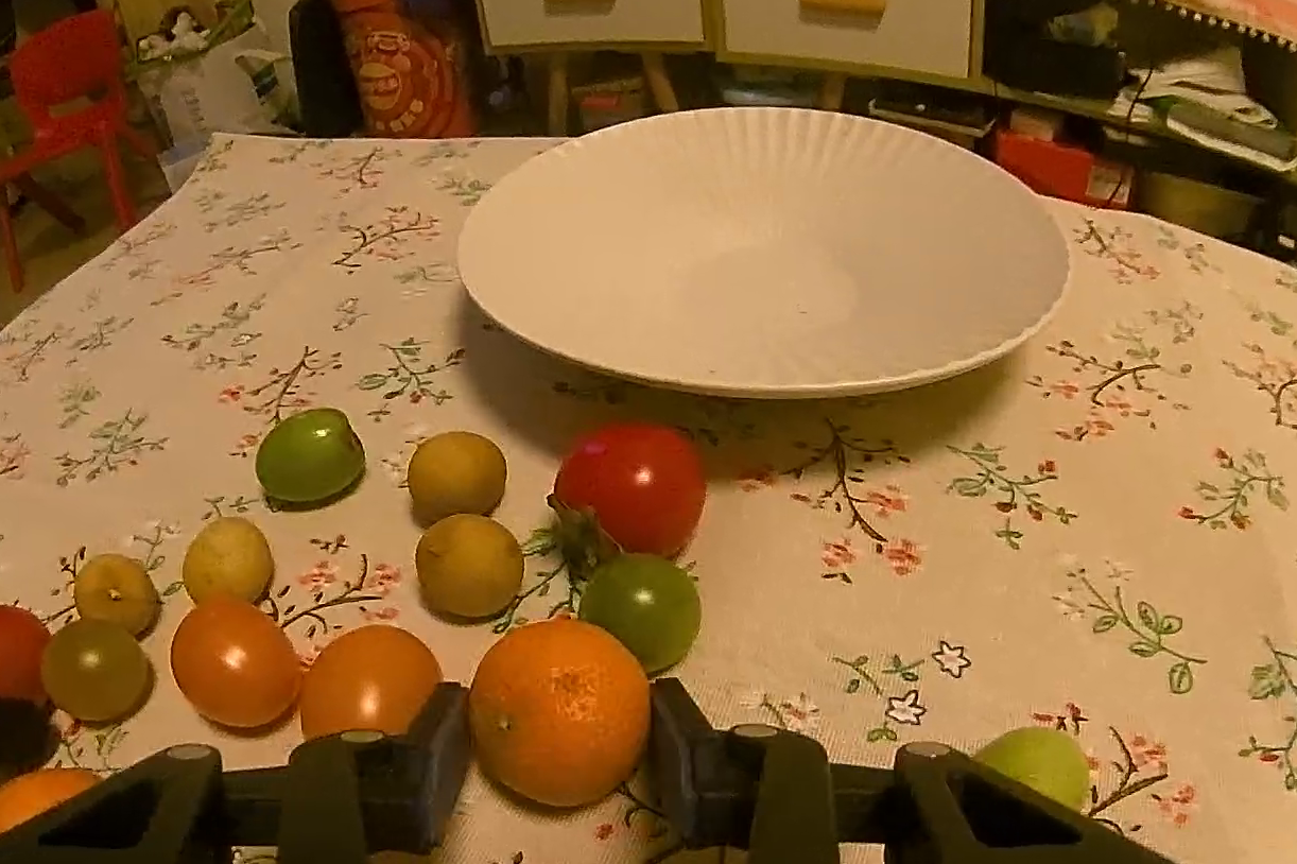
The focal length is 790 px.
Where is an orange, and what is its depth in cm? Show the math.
Location: (560, 710)
Edges: (559, 617), (559, 810)
Size in pixels = 810 − 617 = 193 px
True size ≈ 3.8 cm
Distance from the camera = focal length × true size / size in pixels = 790 × 3.8 / 193 = 15.6 cm
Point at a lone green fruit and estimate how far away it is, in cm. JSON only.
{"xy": [1036, 763], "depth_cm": 12.4}
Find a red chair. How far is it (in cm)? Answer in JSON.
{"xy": [65, 105], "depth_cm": 132.8}
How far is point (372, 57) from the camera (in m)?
1.267
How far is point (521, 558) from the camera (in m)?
0.197
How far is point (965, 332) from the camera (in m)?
0.205
